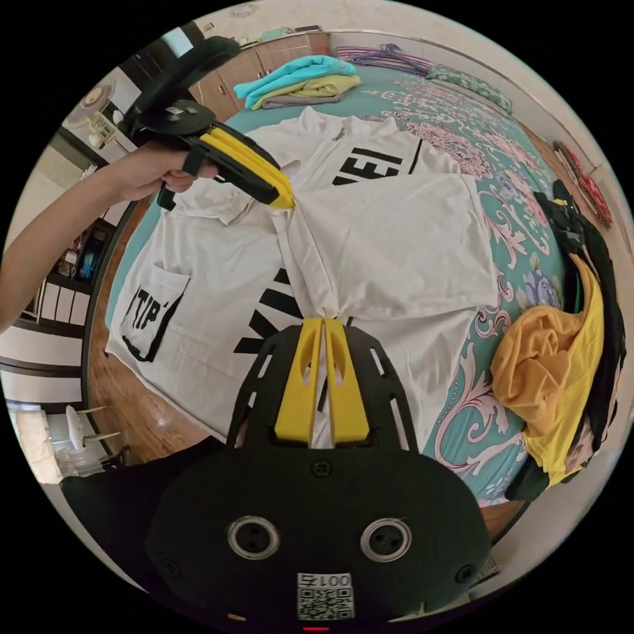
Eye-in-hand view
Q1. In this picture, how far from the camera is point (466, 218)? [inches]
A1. I'd say 6.8 inches.

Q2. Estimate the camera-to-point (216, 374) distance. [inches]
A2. Depth: 7.1 inches.

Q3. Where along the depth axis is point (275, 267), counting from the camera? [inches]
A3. 7.7 inches, roughly.

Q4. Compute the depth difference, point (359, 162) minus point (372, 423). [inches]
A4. Around 5.9 inches deeper.

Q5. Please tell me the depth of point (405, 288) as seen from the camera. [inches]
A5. The depth is 6.5 inches.

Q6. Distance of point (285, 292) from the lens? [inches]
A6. The depth is 7.5 inches.

